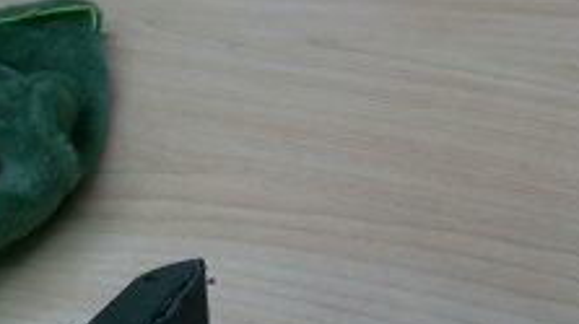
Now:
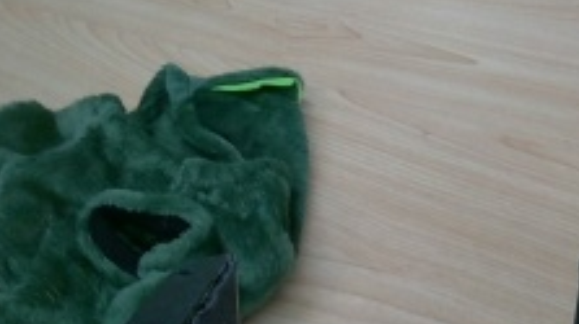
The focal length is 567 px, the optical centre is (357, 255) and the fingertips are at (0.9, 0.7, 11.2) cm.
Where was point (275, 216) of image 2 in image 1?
[49, 119]
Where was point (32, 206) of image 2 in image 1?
out of view
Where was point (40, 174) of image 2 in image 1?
out of view
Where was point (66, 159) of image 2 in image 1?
out of view
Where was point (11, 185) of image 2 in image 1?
out of view
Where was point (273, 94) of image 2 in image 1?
[63, 22]
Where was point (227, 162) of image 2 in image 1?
[1, 81]
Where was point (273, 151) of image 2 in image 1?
[62, 72]
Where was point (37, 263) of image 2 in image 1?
out of view
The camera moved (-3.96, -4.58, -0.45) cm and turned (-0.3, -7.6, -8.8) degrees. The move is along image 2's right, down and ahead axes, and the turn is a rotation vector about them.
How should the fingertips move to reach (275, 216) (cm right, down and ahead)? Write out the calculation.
Same point in image 1: (49, 119)
Lens distortion: small
Without the rotation = (49, 119) rotated by (0.3, 7.6, 8.8) degrees = (162, 86)
Parallax in y = 86 - 216 = -130 px
Pixels from centre = 86 - 255 = -169 px
Depth = (focal length · move down - pixels from centre · move ahead) / parallax = (567 · (-4.58) - (-169) · (-0.45)) / (-130) = (-2596.86 - 76.05) / (-130) = -2672.91 / (-130) = 20.6 cm
Right of the camera = (x - centre x) · depth / focal length = (275 - 357) · 20.6 / 567 = -3.0 cm
Down from the camera = (y - centre y) · depth / focal length = (216 - 255) · 20.6 / 567 = -1.4 cm
Offset = (right, down, depth) - fingertips = (-3.0, -1.4, 20.6) - (0.9, 0.7, 11.2) = (-3.9, -2.1, 9.4) cm
Between the fingers? no
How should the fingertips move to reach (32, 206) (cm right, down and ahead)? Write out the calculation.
Same point in image 1: out of view, so can't triangulate
Estimated depth ≈ 22.4 cm
Right of the camera ≈ -13.0 cm
Down from the camera ≈ -2.0 cm
Offset = (right, down, depth) - fingertips = (-13.0, -2.0, 22.4) - (0.9, 0.7, 11.2) = (-13.9, -2.7, 11.2) cm
Between the fingers? no
